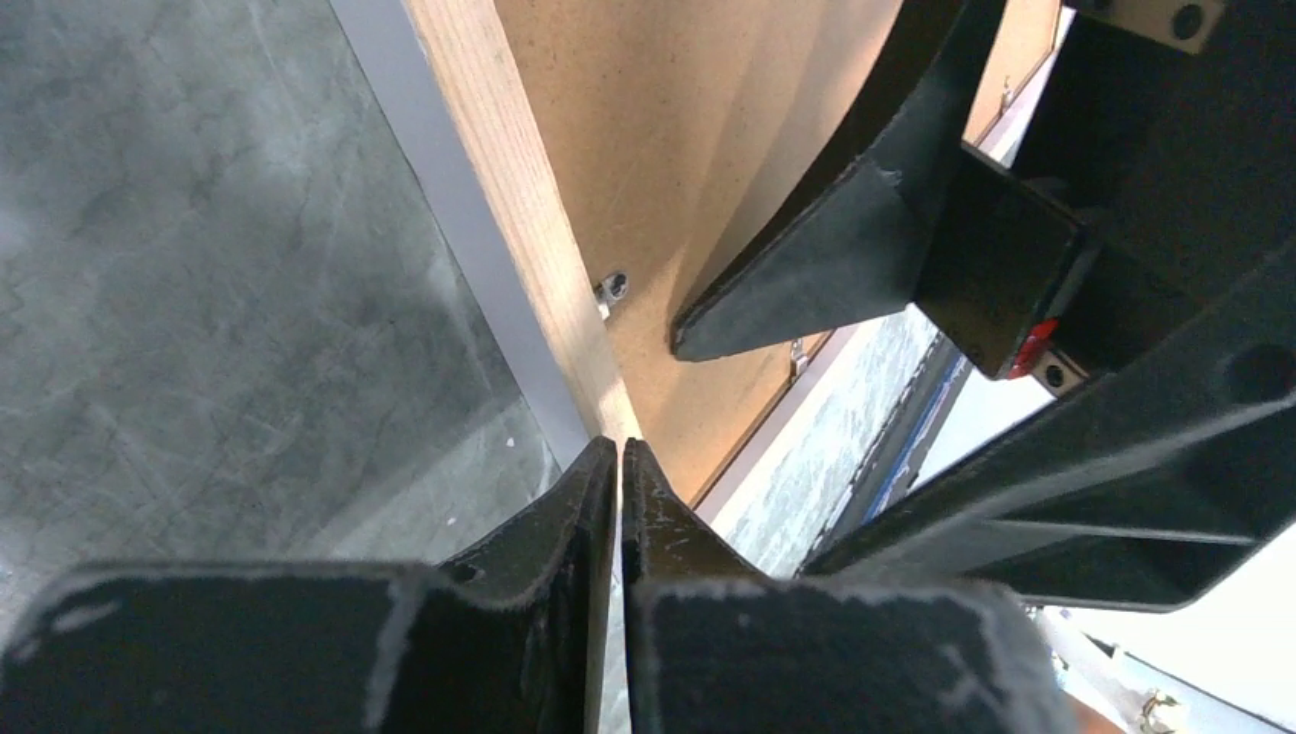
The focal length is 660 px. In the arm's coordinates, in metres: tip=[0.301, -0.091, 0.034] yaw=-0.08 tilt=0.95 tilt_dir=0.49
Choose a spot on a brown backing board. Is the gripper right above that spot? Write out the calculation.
Brown backing board: pixel (690, 92)
Where the gripper would land: (548, 414)
Offset right in the picture ~ 0.042 m
Offset up in the picture ~ 0.073 m
Picture right, in the arm's axes = (cos(yaw), sin(yaw)) = (cos(-0.08), sin(-0.08)) = (0.997, -0.080)
Picture up, in the arm's axes = (-sin(yaw), cos(yaw)) = (0.080, 0.997)
Move = offset right * picture right + offset up * picture up = 0.042 * (0.997, -0.080) + 0.073 * (0.080, 0.997) = (0.048, 0.069) m
Goal = tip + move = (0.301, -0.091) + (0.048, 0.069) = (0.349, -0.022) m
Length of the move = sqrt(0.048**2 + 0.069**2) = 0.084 m
Lined up (within 0.02 m)? 0.084 >= 0.02, so no
